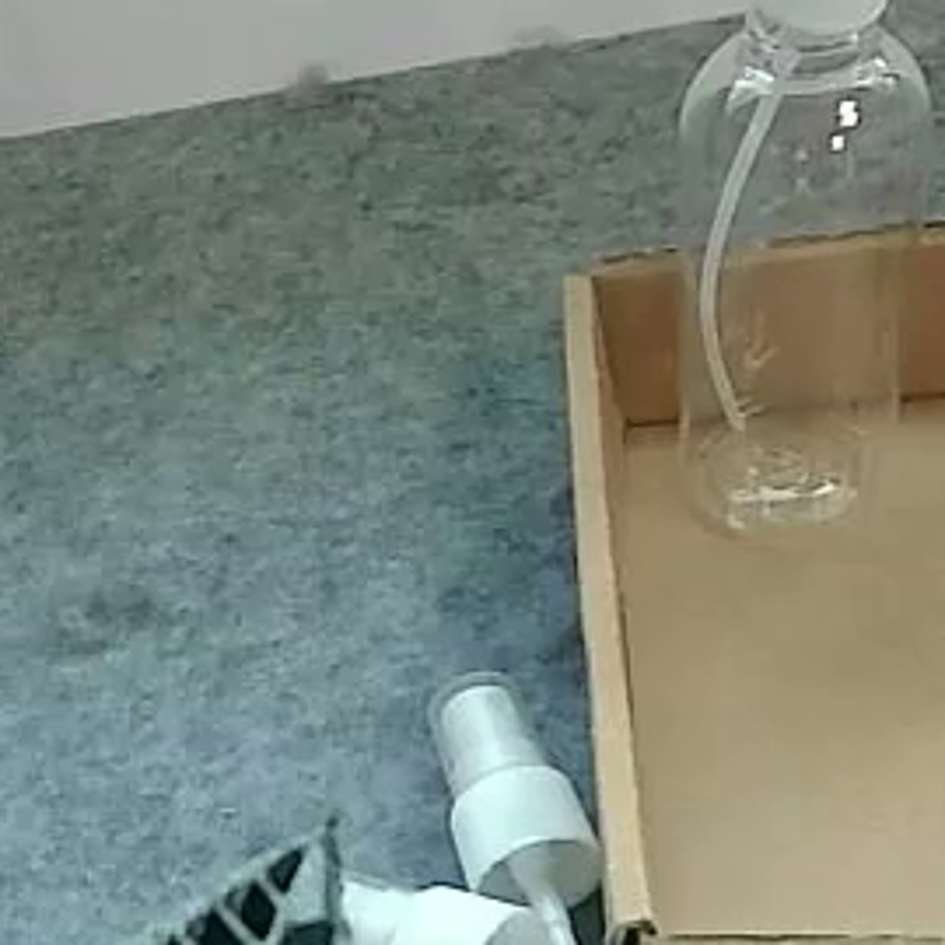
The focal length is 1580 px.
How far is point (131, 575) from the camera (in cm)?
33.7
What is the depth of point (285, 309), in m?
0.389
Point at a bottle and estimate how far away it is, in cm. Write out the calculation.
Location: (806, 124)
Edges: (681, 158), (926, 170)
Apparent size = √((926 - 681)² + (170 - 158)²) = 245 px
Actual size ≈ 4.0 cm
Distance = focal length · actual size / apparent size = 1580 · 4.0 / 245 = 25.8 cm
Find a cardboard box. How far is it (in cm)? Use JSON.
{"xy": [859, 719], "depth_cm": 28.1}
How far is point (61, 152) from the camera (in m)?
0.453
